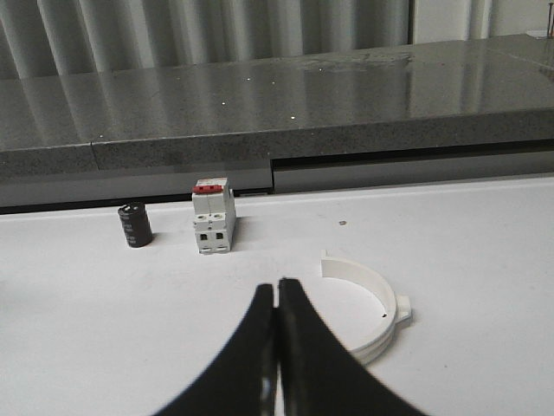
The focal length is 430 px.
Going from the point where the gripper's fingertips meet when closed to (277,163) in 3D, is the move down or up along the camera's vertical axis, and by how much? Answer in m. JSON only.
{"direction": "up", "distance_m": 0.080}

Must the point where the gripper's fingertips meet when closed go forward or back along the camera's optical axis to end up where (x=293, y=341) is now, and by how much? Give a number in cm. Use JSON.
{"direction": "back", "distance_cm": 3.1}

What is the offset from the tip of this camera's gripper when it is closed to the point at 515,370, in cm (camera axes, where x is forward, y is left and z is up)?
(19.1, -17.0, -9.2)

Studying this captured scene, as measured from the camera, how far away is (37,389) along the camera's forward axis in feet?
1.096

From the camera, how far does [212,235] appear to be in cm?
46.7

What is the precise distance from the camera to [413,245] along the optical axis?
456mm

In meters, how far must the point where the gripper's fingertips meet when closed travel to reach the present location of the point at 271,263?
0.338

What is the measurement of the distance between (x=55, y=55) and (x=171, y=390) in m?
0.992

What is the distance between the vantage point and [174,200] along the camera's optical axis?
0.610m

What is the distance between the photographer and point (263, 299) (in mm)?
101

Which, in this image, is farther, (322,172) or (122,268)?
(322,172)

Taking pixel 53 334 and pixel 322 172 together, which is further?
pixel 322 172

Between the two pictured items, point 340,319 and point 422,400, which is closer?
point 422,400

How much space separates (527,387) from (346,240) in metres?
0.222

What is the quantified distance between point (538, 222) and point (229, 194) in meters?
0.348

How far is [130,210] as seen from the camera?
49.2 cm

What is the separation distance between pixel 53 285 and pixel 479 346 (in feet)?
1.353

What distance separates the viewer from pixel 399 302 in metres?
0.361

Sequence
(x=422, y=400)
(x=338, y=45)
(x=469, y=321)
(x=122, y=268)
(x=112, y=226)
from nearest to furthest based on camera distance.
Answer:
(x=422, y=400) < (x=469, y=321) < (x=122, y=268) < (x=112, y=226) < (x=338, y=45)

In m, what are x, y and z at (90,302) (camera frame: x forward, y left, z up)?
(0.424, 0.181, -0.103)

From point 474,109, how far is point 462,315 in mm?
294

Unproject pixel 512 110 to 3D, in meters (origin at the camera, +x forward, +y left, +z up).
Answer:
(0.525, -0.290, 0.107)

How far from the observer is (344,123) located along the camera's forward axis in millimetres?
543

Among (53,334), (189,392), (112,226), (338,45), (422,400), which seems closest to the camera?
(189,392)

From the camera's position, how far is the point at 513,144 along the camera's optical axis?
56.7 cm

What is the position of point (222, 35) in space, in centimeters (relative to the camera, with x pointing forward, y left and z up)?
(104.5, 12.5, 39.7)

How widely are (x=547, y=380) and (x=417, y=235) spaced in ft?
0.649
